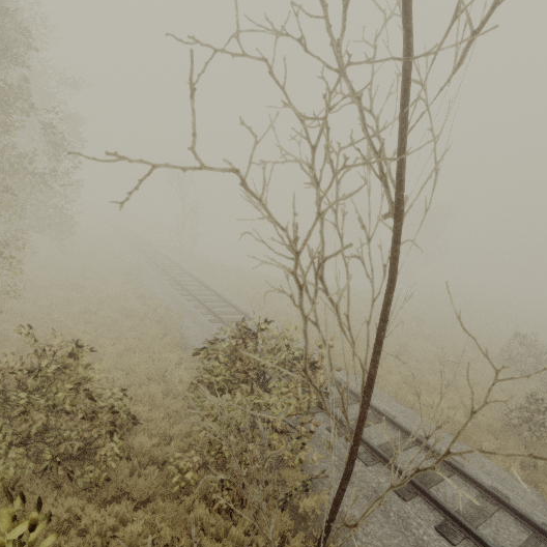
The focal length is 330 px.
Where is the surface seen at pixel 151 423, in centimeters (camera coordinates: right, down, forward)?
(-294, 364, 791)

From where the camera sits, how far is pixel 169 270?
23.1 metres

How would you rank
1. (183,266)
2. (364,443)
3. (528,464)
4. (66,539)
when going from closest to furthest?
(66,539), (364,443), (528,464), (183,266)

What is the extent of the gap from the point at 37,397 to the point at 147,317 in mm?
9899

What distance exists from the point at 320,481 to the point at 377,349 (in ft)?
17.2

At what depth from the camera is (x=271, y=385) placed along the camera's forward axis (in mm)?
6948

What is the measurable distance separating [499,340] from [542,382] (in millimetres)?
8012

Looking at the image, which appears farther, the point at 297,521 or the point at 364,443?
the point at 364,443

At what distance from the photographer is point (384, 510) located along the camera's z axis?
6440 mm

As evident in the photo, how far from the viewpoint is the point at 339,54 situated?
3.16 metres

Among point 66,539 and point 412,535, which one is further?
point 412,535

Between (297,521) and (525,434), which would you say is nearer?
(297,521)

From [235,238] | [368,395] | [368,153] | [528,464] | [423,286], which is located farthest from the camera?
[235,238]

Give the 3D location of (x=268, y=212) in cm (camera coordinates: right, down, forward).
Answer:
(-3, -41, 229)

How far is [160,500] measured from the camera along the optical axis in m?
6.14

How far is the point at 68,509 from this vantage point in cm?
573

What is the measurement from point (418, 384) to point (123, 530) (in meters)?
11.7

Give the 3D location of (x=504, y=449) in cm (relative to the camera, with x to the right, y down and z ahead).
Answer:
(688, 526, 954)

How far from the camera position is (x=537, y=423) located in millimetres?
10040

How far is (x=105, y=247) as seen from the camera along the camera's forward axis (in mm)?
28243
